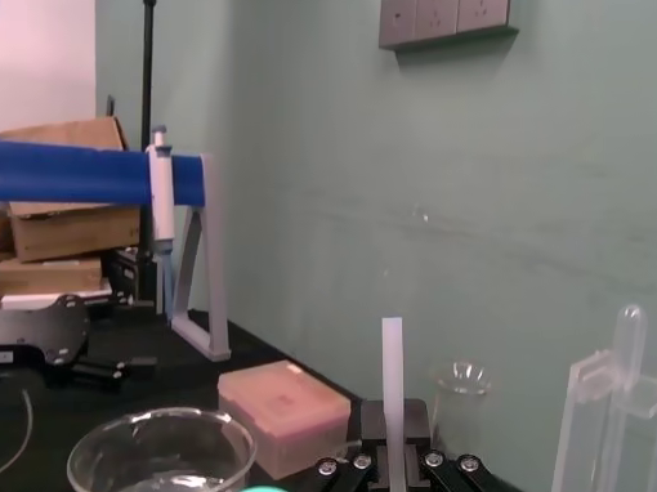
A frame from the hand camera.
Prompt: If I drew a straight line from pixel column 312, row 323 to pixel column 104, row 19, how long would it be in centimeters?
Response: 194.2 cm

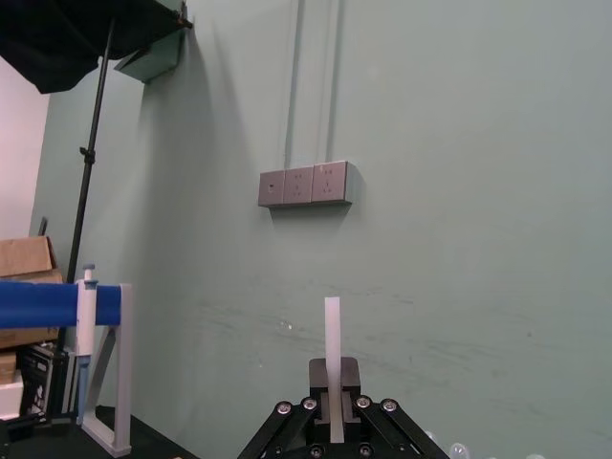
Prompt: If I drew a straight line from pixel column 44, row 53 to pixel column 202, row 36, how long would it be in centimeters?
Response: 48.6 cm

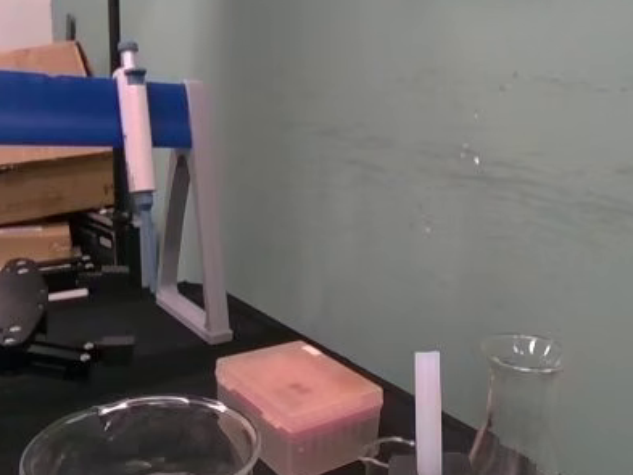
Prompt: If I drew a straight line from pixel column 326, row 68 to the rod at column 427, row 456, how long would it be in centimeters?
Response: 101.0 cm

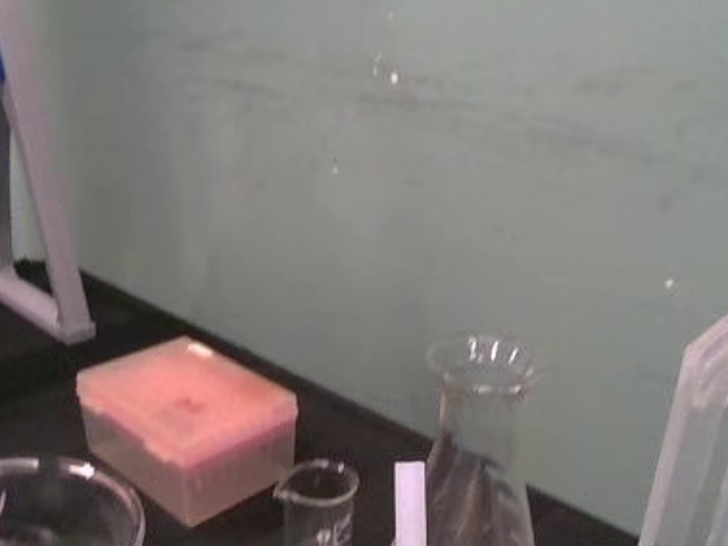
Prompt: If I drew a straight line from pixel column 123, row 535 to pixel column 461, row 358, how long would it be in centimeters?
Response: 13.9 cm

